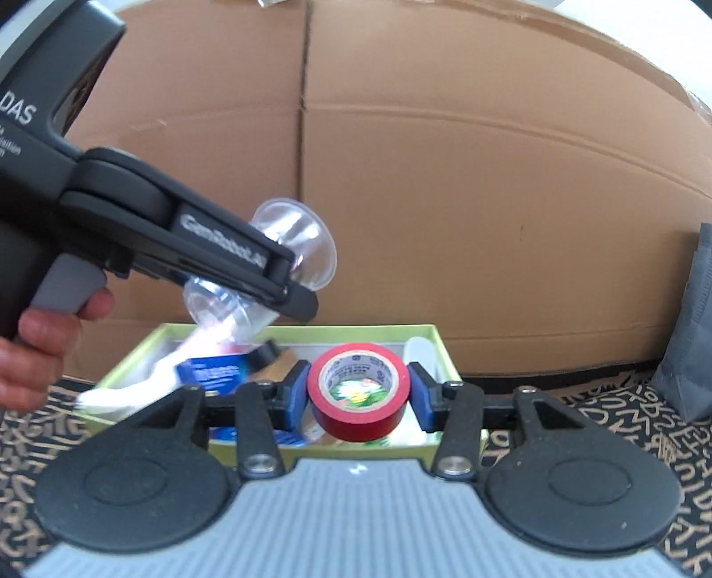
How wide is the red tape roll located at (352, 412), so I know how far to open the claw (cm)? 3.8 centimeters
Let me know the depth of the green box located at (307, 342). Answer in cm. 31.3 centimeters
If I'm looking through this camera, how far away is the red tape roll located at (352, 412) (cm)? 11.2 centimeters
